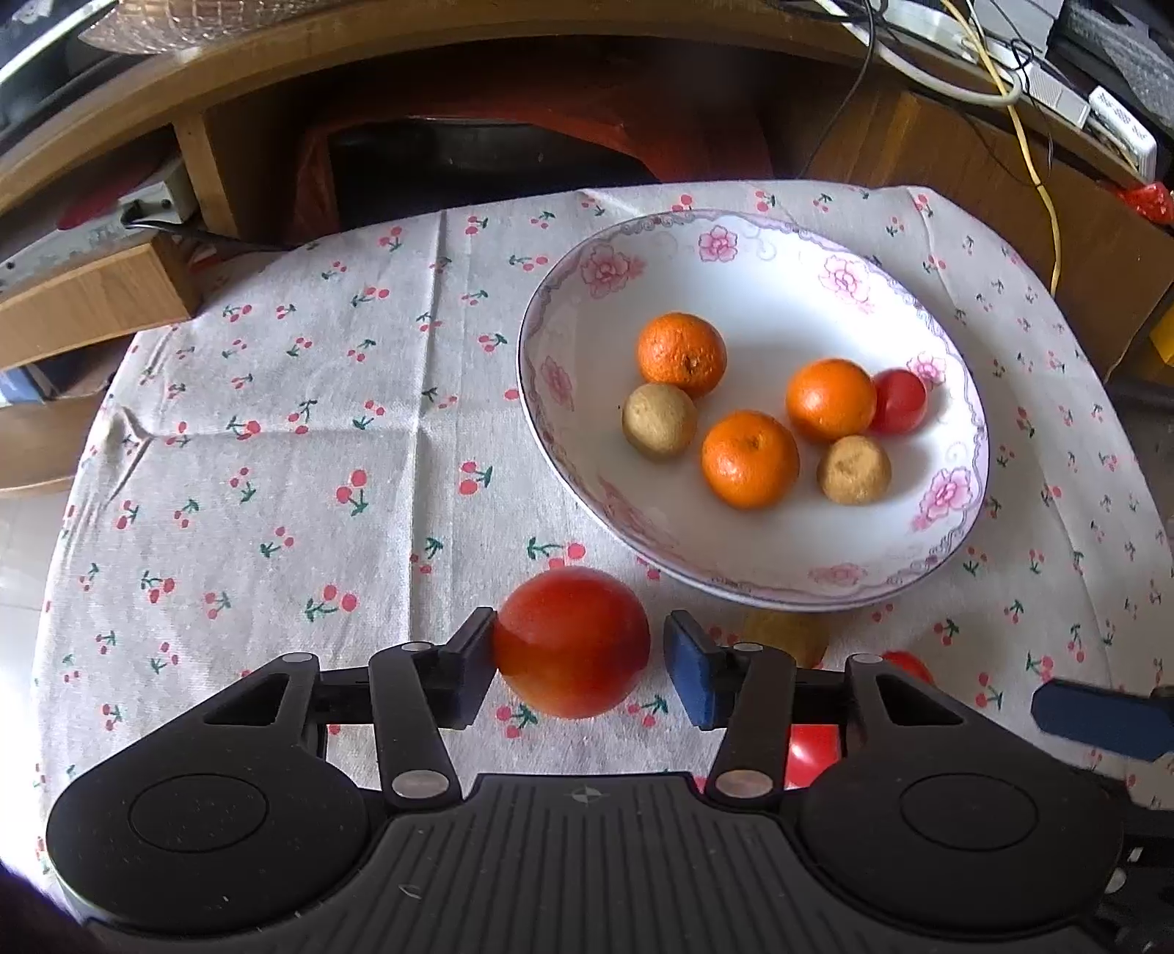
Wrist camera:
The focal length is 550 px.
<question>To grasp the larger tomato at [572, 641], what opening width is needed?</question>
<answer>3.8 centimetres.</answer>
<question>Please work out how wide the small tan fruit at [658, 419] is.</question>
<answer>2.5 centimetres.</answer>
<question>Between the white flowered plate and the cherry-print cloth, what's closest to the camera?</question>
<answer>The cherry-print cloth.</answer>
